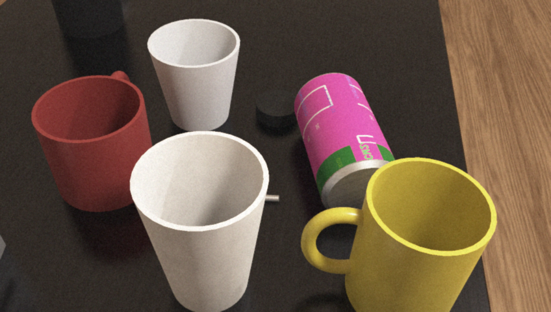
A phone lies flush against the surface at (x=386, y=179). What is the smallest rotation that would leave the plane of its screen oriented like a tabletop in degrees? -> 90
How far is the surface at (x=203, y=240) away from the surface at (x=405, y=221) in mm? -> 170
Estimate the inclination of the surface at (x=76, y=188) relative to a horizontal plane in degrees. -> 90
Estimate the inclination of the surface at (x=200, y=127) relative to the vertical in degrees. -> 9
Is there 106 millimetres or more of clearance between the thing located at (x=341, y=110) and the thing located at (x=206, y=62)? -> No.
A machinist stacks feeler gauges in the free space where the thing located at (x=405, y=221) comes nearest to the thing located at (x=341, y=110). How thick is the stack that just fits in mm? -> 26
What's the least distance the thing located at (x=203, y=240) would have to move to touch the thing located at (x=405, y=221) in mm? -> 29
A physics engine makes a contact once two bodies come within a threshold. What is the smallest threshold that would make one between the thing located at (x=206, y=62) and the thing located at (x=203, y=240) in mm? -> 115
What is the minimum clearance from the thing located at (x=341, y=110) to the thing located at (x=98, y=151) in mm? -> 131
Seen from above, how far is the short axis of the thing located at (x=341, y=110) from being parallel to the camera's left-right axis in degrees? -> 12
